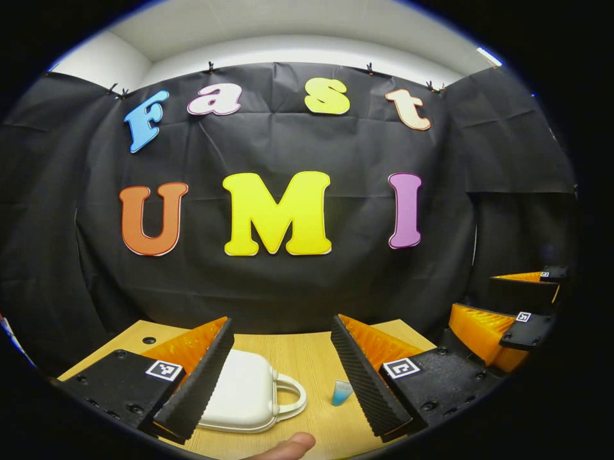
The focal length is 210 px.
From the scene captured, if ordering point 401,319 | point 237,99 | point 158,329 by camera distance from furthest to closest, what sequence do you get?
point 401,319 > point 237,99 > point 158,329

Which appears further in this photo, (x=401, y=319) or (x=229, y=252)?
(x=401, y=319)

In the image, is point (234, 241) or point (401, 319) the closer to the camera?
point (234, 241)

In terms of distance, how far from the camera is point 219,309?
594 millimetres

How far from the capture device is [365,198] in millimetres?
684

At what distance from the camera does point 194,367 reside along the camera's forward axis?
0.063m

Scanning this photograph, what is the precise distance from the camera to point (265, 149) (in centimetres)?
62.8

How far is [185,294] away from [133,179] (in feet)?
1.768

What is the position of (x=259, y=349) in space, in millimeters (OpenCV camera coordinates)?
(-137, 428, 521)

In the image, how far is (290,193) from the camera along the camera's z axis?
0.639 meters

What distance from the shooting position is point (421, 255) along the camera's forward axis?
717 mm

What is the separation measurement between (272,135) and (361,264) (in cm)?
59.6

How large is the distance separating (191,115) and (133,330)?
0.966 meters

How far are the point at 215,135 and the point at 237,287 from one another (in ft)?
1.985

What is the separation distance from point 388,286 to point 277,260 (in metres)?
0.432

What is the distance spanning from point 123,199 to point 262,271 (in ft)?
2.058

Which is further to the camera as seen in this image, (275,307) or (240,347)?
(275,307)

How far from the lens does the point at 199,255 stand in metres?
0.587

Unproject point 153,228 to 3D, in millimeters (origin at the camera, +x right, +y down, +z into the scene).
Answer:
(-527, -8, 558)

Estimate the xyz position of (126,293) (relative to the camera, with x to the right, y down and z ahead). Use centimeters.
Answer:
(-68.8, 28.3, 51.5)

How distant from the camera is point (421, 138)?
2.359ft

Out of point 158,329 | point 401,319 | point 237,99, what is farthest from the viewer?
point 401,319

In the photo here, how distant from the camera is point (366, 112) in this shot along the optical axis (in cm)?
70.0
